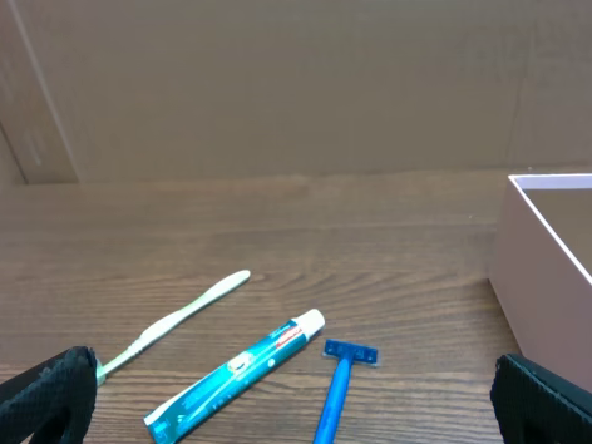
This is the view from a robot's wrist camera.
Prompt: Are the jaws located left of the blue razor @ (350, 353) in this frame? (yes/no)
Response: Yes

Prompt: Compared to the toothpaste @ (197, 403), is the white cap @ (311, 319) more to the left or to the right in this photo?
Response: Right

Prompt: Looking at this image, if the gripper moves 90 mm forward, will the fingertips stop short of the blue razor @ (350, 353)? (yes/no)
Response: Yes

Prompt: Relative to where the toothpaste @ (197, 403) is in the frame, is the white cap @ (311, 319) up or down?
Response: Up

